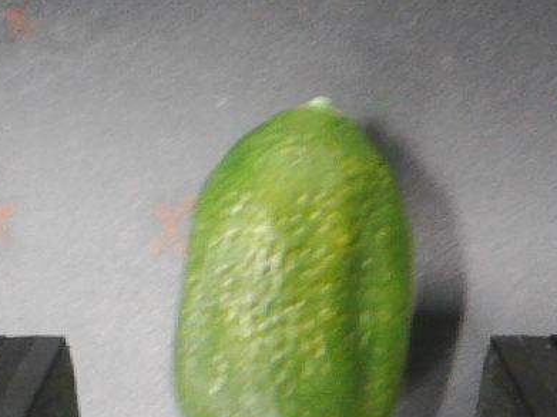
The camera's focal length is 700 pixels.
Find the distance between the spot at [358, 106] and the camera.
About 17.4 cm.
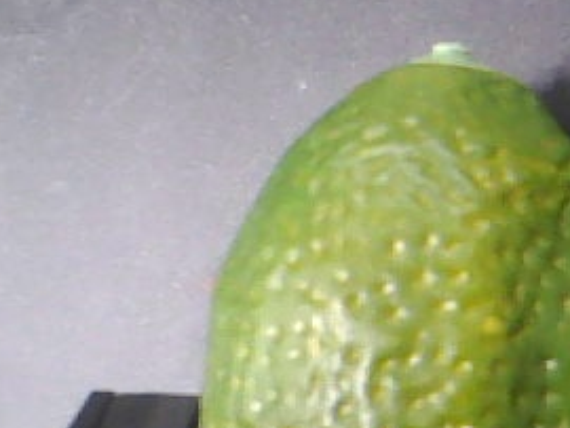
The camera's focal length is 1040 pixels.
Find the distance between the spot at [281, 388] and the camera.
About 10.4 cm.
